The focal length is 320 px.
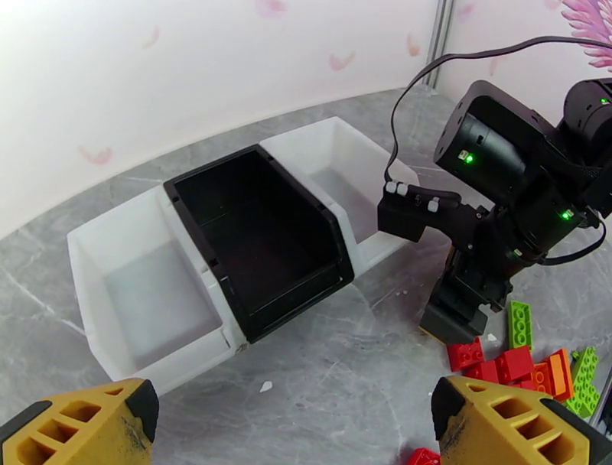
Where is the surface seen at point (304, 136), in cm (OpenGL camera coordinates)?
(0.9, 13.0, -38.0)

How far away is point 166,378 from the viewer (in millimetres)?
233

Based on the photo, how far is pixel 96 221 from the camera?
28.0cm

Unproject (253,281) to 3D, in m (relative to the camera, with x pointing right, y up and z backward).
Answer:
(-0.045, -0.042, -0.333)

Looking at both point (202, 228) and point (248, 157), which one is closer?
point (248, 157)

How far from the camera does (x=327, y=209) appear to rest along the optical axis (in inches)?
11.63

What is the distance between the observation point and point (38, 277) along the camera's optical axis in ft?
1.051

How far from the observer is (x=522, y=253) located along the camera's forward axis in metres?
0.190

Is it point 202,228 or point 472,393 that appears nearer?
point 472,393

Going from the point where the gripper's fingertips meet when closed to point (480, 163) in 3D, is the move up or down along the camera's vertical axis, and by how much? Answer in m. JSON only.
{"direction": "up", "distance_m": 0.097}

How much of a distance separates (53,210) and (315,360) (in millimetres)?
452

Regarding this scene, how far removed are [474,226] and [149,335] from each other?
32.1 centimetres

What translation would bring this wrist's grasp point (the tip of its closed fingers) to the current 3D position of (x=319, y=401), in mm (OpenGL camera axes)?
(18, -95, -172)

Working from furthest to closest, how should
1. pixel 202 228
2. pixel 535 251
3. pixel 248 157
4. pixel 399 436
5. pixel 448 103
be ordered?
pixel 448 103, pixel 202 228, pixel 248 157, pixel 399 436, pixel 535 251

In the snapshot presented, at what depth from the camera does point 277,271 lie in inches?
13.47

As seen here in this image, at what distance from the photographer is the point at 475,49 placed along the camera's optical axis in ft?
1.827

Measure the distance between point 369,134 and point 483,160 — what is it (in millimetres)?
375

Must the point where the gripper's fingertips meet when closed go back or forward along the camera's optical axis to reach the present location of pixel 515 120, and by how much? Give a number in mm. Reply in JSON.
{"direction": "forward", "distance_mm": 52}

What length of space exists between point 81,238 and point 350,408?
314mm

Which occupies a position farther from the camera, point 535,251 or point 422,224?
point 422,224

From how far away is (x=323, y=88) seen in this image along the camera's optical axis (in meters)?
0.583

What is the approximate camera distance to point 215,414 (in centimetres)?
25.0

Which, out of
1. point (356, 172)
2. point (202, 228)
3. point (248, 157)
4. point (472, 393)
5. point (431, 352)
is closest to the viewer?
point (472, 393)

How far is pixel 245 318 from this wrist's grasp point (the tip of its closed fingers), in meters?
0.175

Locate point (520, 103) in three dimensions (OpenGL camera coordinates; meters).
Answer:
(0.150, 0.093, -0.156)

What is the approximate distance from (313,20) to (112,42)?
1.125 ft

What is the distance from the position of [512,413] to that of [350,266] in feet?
0.794
